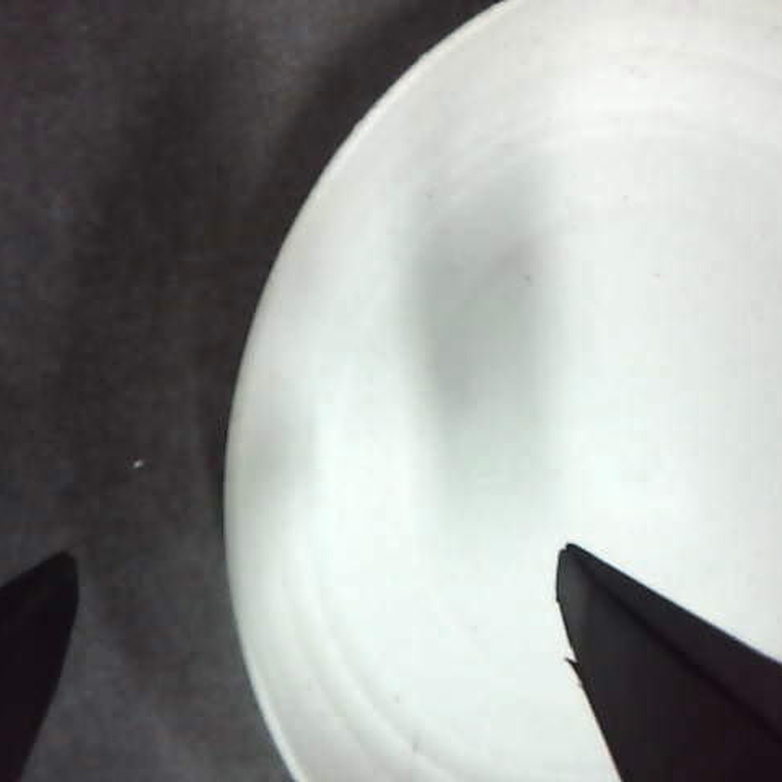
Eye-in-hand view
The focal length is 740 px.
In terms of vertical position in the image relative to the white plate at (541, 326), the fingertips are further down.
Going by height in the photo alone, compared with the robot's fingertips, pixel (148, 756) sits lower.
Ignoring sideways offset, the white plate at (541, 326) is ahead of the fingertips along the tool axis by 5.3 cm.
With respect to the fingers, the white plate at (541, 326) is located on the right.
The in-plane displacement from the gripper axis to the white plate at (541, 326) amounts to 4.8 cm right and 2.7 cm up.
